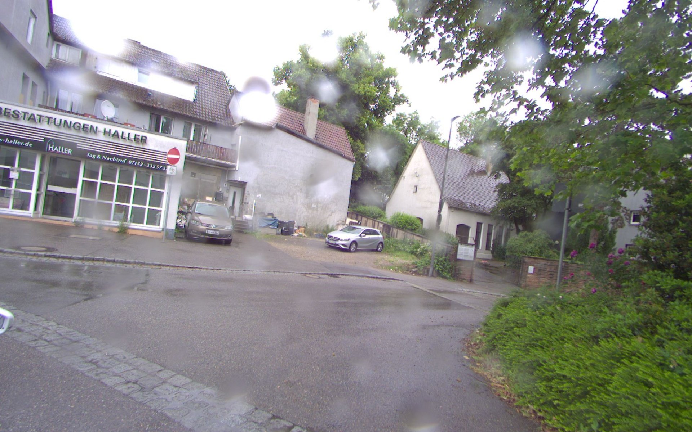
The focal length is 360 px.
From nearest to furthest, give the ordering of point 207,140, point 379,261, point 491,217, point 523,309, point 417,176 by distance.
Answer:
point 523,309
point 379,261
point 207,140
point 491,217
point 417,176

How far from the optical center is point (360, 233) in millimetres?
20685

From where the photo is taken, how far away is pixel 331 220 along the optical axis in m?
28.2

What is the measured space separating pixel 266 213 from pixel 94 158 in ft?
45.4

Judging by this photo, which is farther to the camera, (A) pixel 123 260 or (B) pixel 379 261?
(B) pixel 379 261

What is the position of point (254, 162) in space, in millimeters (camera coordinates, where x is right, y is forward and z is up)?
(-6534, 25020, 4303)

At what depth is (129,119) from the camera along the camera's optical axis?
21.8 m

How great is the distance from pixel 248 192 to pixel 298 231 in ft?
14.5

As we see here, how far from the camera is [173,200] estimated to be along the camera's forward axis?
1386 cm

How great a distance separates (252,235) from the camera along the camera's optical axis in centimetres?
2217

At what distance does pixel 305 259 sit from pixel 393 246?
8.90m

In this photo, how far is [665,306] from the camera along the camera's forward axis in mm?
3662

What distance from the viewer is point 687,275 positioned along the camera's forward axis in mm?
4124

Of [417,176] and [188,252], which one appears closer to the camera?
[188,252]

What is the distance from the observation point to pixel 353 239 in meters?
20.0

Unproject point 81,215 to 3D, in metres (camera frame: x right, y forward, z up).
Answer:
(-9.54, 12.76, 0.34)

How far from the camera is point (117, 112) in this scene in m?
21.6

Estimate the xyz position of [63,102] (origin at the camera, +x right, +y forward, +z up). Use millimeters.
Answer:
(-16263, 20367, 6815)

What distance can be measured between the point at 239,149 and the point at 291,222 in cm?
598

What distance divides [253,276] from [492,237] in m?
28.6

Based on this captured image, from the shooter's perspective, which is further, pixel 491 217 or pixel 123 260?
pixel 491 217

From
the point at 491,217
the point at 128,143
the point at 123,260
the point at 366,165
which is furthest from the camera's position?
the point at 366,165

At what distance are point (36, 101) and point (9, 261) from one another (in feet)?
55.4
